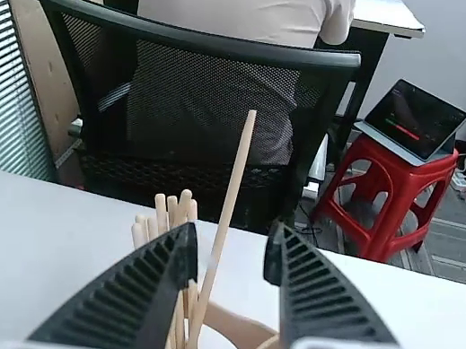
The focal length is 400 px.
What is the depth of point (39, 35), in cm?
111.0
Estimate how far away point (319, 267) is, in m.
0.105
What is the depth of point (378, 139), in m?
1.304
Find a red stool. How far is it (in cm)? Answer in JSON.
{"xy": [391, 175], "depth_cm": 129.3}
